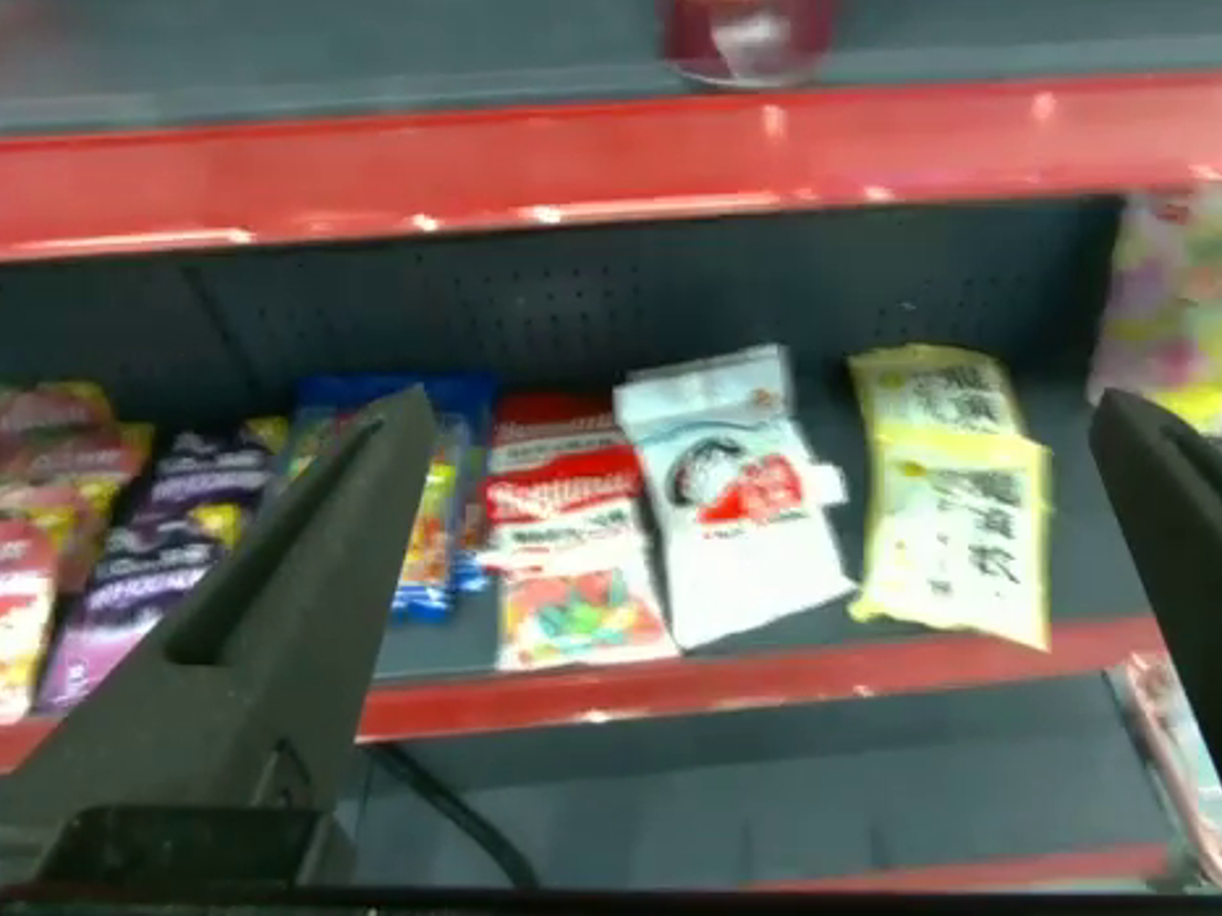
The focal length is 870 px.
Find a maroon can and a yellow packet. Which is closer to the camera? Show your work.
Maroon can: pixel (752, 22), depth: about 28.9 cm
Yellow packet: pixel (961, 493), depth: about 68.4 cm
Compare the depths: 28.9 < 68.4
Closer: maroon can
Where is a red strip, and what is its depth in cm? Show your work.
Position in the image: (692, 155)
Edges: (691, 95), (699, 215)
Size in the image = sqrt((699 - 691)^2 + (215 - 95)^2) = 120 px
True size: about 4.2 cm
Distance = focal length * true size / size in the image = 870 * 4.2 / 120 = 30.4 cm
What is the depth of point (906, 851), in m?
0.906
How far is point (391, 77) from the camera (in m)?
0.313
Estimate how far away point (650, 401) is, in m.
0.698
